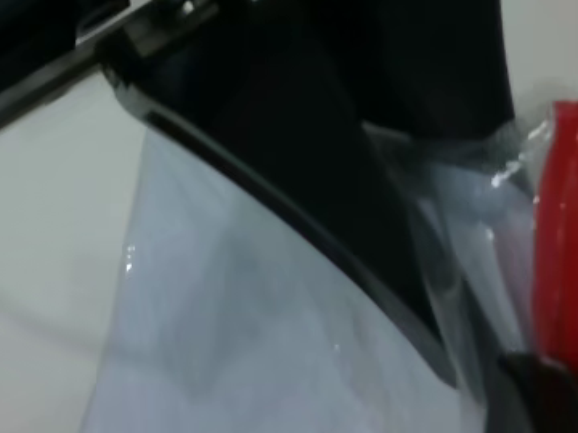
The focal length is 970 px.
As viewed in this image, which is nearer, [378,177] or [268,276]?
[378,177]

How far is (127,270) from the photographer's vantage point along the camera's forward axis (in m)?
0.32

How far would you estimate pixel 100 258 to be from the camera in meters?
0.32

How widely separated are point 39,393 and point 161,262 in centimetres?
5.7

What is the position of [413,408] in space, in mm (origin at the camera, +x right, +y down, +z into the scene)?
(34, 54, 284)

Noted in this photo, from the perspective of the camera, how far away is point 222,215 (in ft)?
1.06

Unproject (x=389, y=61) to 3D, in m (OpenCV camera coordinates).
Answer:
(0.017, -0.027, 0.171)

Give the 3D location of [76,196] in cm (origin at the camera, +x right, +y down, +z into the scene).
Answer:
(-7.4, -0.7, 33.4)

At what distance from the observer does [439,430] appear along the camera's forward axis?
0.923 feet

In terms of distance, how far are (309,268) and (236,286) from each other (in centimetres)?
2.4

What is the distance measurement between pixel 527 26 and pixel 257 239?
0.11 metres

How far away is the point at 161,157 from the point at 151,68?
18.8cm

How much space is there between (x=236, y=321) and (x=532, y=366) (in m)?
0.19

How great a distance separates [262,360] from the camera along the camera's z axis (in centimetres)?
29.9

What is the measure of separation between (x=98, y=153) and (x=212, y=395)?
0.313ft

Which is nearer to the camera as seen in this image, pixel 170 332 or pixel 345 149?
pixel 345 149

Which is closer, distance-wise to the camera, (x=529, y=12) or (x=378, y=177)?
(x=378, y=177)

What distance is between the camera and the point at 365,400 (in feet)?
0.94

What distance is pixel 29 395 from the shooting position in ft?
1.03

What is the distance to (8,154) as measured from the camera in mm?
346

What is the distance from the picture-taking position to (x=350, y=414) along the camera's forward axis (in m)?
0.29
